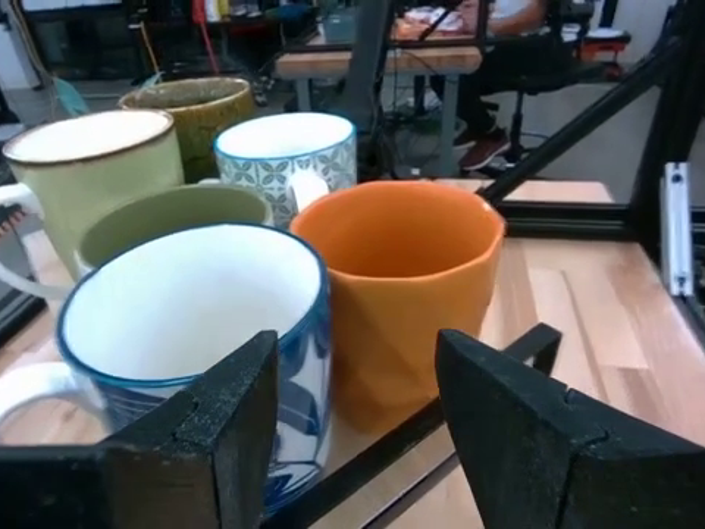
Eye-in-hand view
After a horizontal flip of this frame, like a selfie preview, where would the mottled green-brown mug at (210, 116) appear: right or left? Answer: right
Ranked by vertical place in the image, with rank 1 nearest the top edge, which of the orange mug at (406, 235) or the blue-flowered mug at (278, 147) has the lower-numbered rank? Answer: the blue-flowered mug
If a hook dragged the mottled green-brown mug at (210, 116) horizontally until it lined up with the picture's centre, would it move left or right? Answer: right
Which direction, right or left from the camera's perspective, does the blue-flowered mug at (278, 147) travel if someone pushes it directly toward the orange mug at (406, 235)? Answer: right
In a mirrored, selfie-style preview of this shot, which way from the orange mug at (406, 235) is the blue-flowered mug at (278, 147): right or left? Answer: right
